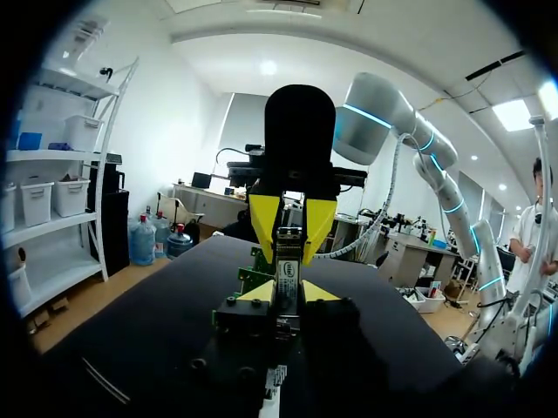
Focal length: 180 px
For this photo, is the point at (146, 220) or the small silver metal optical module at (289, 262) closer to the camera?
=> Going with the small silver metal optical module at (289, 262).
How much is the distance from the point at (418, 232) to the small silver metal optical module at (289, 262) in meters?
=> They're about 3.27 meters apart.
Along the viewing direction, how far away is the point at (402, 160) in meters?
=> 2.74 meters from the camera.
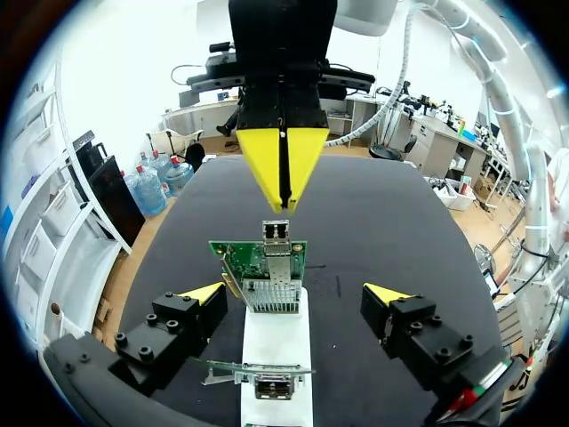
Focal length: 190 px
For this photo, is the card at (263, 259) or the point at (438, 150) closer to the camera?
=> Going with the card at (263, 259).
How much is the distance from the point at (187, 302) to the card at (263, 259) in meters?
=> They're about 0.06 meters apart.
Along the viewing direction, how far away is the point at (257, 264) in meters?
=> 0.13 meters from the camera.
